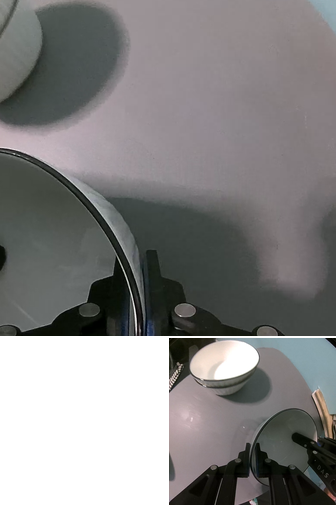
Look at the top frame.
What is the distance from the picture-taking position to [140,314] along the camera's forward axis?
0.09m

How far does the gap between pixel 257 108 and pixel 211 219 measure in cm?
7.6

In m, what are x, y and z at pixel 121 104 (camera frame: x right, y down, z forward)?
(-0.030, -0.042, 0.172)

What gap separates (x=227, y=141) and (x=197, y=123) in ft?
0.07

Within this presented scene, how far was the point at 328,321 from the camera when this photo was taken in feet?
0.46

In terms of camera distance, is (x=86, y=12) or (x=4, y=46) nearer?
(x=4, y=46)

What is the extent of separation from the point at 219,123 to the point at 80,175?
95 mm

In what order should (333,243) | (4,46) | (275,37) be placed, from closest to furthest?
1. (4,46)
2. (333,243)
3. (275,37)

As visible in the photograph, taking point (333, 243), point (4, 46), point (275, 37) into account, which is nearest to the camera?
point (4, 46)

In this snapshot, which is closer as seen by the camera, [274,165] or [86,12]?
[274,165]

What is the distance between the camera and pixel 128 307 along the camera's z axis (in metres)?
0.08

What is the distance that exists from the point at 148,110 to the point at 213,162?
0.05 meters

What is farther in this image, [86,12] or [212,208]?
[86,12]

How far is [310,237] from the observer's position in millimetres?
151

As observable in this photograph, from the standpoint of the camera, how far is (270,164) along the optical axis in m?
0.16

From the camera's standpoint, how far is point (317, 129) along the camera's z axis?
15.9 cm

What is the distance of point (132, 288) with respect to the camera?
88 mm

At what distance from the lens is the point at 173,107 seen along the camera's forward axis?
0.17m

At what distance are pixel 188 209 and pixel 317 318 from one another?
0.399 ft

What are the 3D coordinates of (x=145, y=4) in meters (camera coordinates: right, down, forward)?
(-0.014, -0.129, 0.181)

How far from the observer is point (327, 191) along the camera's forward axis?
0.15m

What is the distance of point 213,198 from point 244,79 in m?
0.08

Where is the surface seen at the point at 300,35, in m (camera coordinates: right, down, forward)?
(0.103, -0.101, 0.168)
